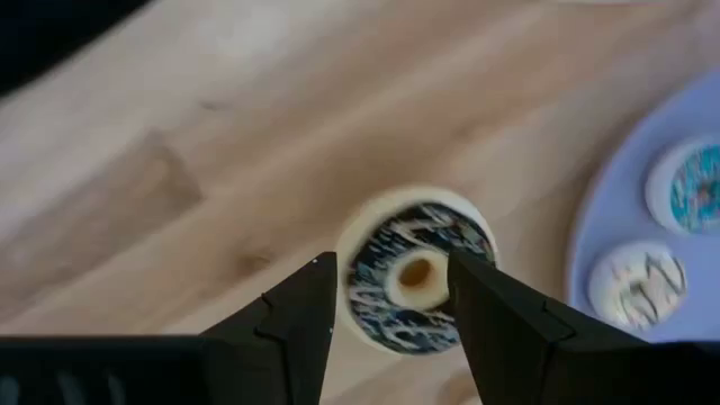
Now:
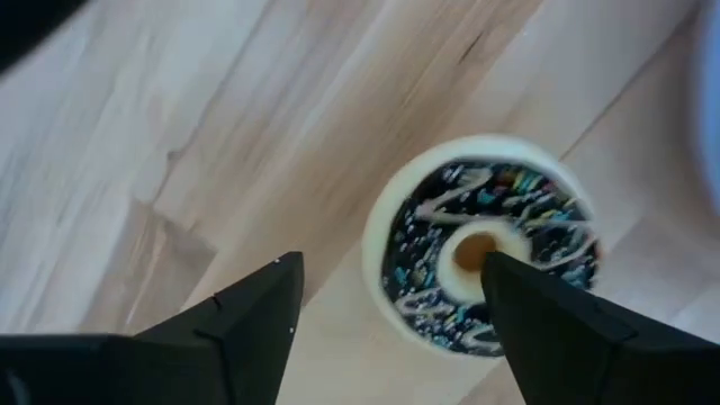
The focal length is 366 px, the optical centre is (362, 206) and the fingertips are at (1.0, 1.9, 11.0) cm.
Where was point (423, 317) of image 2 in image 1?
[367, 307]
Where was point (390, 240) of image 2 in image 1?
[368, 240]
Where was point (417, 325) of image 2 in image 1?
[360, 312]
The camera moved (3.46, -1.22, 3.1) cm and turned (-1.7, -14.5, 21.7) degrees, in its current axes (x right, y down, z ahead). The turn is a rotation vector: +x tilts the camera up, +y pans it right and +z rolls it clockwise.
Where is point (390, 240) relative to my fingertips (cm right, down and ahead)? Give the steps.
Match in image 1: (368, 240)
Lens distortion: small
Without the rotation = (368, 240) rotated by (1.7, 14.5, -21.7) degrees = (471, 208)
Shift in x = 471 - 390 = 81 px
Pixels from centre = 471 - 362 = 109 px
Depth = (focal length * move right - pixels from centre * move ahead) / shift = (366 * 3.46 - 109 * 3.1) / 81 = (1266.36 - 337.9) / 81 = 928.46 / 81 = 11.5 cm
Right of the camera = (x - centre x) * depth / focal length = (390 - 362) * 11.5 / 366 = 0.9 cm
Down from the camera = (y - centre y) * depth / focal length = (240 - 206) * 11.5 / 366 = 1.1 cm
Offset = (right, down, depth) - fingertips = (0.9, 1.1, 11.5) - (1.0, 1.9, 11.0) = (-0.1, -0.8, 0.5) cm
Between the fingers? maybe
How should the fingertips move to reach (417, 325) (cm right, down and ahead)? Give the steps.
Match in image 1: (360, 312)
Lens distortion: small
Without the rotation = (360, 312) rotated by (1.7, 14.5, -21.7) degrees = (491, 280)
Shift in x = 491 - 417 = 74 px
Pixels from centre = 491 - 362 = 129 px
Depth = (focal length * move right - pixels from centre * move ahead) / shift = (366 * 3.46 - 129 * 3.1) / 74 = (1266.36 - 399.9) / 74 = 866.46 / 74 = 11.7 cm
Right of the camera = (x - centre x) * depth / focal length = (417 - 362) * 11.7 / 366 = 1.8 cm
Down from the camera = (y - centre y) * depth / focal length = (325 - 206) * 11.7 / 366 = 3.8 cm
Offset = (right, down, depth) - fingertips = (1.8, 3.8, 11.7) - (1.0, 1.9, 11.0) = (0.8, 1.9, 0.7) cm
Between the fingers? no
